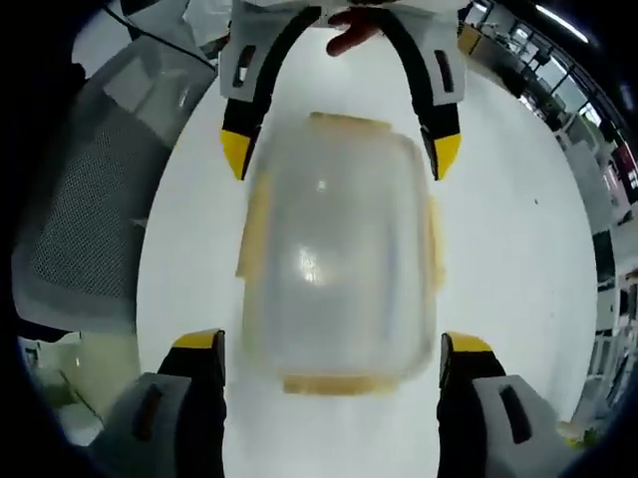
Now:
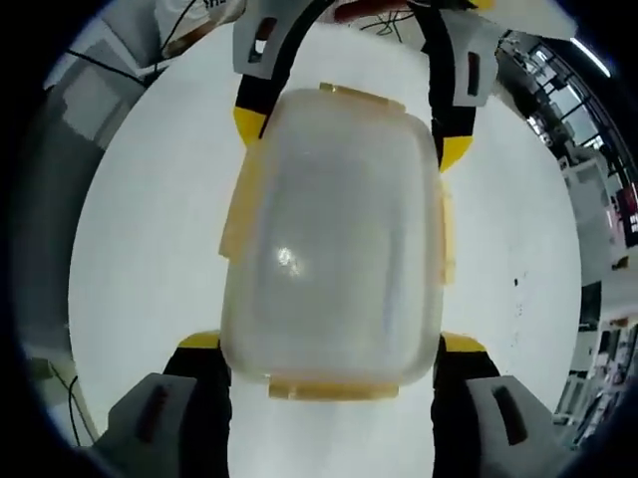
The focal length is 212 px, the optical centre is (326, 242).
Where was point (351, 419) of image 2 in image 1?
[476, 291]
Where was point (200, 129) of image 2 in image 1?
[313, 95]
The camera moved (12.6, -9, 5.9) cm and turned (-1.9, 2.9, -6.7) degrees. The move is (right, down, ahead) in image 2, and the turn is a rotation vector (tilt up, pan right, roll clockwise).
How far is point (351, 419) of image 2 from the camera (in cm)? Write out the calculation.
Same point in image 1: (476, 291)
Lens distortion: too large to triangulate
Estimated depth ≈ 13.7 cm
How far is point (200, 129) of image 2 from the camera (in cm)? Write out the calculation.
Same point in image 1: (313, 95)
Lens distortion: too large to triangulate
Estimated depth ≈ 17.0 cm
